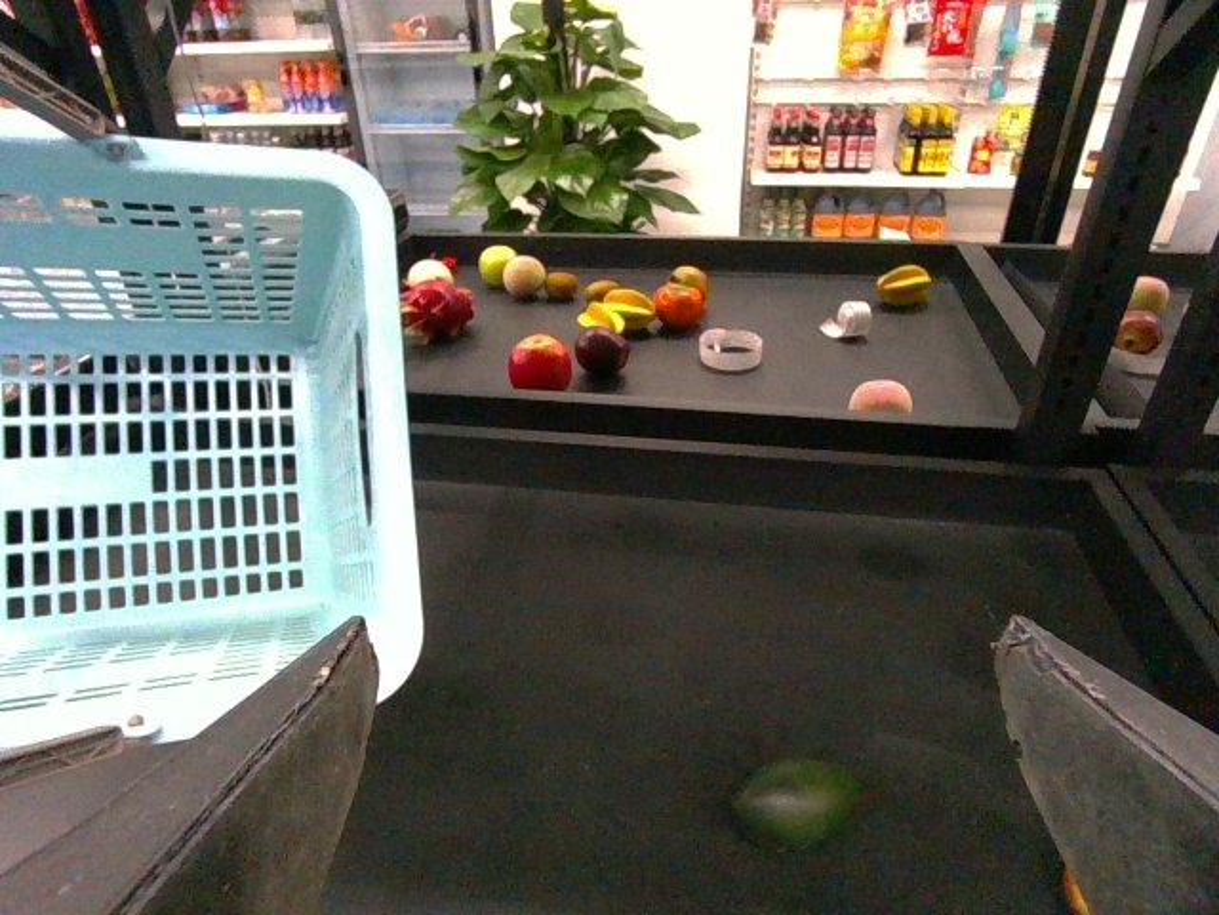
Verify: width of the green fruit > 20 cm? True or false?

false

Estimate the distance between the camera and the green fruit. In centimeters, please.

51.2 cm

